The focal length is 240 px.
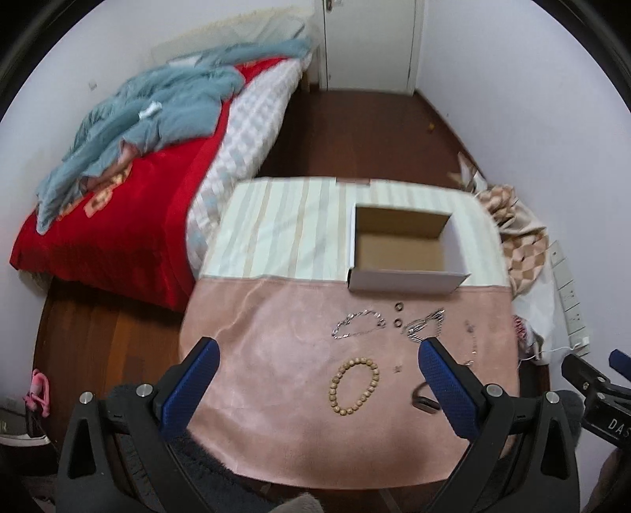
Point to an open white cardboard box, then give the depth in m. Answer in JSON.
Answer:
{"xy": [406, 252], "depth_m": 0.402}

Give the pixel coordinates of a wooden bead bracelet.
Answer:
[353,385]

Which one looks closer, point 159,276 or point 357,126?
point 159,276

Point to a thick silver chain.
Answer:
(424, 325)

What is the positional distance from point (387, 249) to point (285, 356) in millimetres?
243

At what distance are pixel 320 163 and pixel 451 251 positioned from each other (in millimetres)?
1031

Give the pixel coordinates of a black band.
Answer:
(424, 400)

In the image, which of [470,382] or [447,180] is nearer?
[470,382]

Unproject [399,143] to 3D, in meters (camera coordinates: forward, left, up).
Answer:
(1.318, -0.513, 0.788)

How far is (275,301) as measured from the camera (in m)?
0.369

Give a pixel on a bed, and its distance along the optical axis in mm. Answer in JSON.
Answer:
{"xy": [133, 168], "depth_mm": 530}

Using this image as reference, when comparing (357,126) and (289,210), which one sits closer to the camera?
(289,210)

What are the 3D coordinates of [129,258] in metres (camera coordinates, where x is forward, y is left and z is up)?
(0.460, 0.462, 0.023)

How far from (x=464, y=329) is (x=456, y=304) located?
0.145 ft

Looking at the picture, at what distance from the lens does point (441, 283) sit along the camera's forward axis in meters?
0.328

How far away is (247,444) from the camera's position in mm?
260

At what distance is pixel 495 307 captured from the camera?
0.341 meters

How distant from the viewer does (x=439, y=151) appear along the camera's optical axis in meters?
1.283

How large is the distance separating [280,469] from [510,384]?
381mm

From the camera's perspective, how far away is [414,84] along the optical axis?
1696mm

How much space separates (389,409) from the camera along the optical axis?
0.922 feet

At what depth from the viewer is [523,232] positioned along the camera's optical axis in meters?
0.624

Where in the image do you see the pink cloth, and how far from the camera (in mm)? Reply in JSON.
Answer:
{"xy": [275, 355], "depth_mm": 328}
